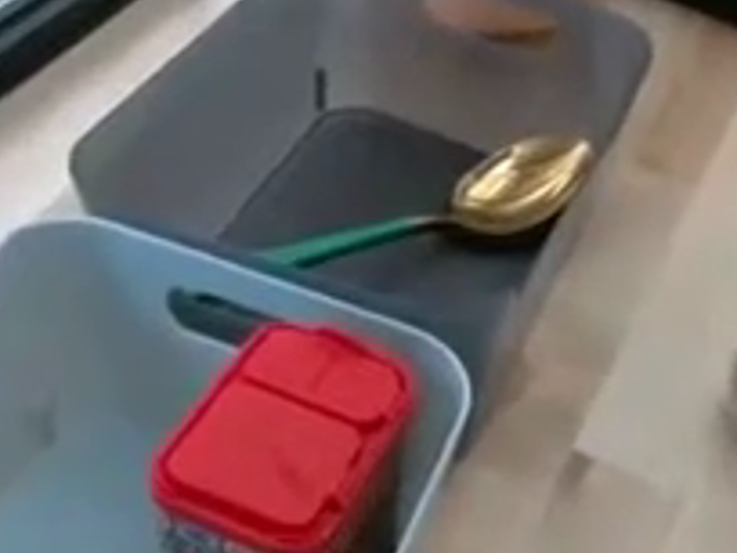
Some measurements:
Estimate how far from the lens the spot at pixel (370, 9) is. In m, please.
0.511
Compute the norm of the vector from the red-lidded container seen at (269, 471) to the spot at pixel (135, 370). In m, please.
0.108
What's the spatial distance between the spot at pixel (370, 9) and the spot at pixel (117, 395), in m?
0.207
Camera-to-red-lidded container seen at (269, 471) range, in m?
0.289
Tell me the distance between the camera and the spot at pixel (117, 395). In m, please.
0.393
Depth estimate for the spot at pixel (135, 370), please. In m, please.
0.385
